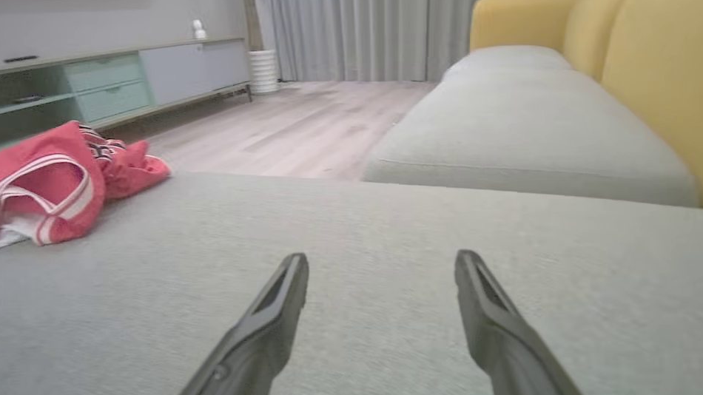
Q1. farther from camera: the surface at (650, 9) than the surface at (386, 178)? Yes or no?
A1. Yes

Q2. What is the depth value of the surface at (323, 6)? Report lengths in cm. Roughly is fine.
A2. Approx. 374 centimeters

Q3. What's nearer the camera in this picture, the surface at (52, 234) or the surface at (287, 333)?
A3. The surface at (287, 333)

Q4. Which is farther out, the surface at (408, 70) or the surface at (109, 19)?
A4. The surface at (408, 70)

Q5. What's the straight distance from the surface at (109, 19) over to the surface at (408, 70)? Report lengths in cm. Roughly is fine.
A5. Approx. 244 centimeters

